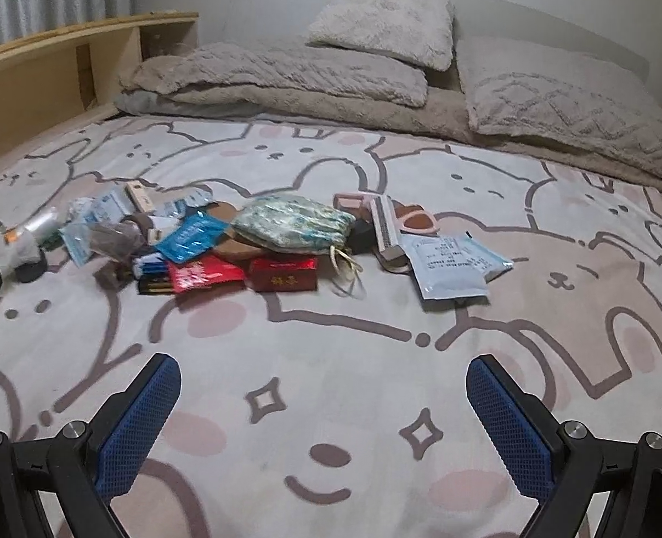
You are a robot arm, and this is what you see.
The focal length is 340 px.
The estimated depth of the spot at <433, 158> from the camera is 538 millimetres.
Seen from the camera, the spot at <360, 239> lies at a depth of 327 millimetres.
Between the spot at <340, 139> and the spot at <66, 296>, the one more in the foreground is the spot at <66, 296>.
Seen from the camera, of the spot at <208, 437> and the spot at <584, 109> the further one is the spot at <584, 109>.
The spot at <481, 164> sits 533 millimetres from the camera.
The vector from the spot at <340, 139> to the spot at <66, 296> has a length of 522 millimetres.
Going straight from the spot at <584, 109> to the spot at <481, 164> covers 383 millimetres.
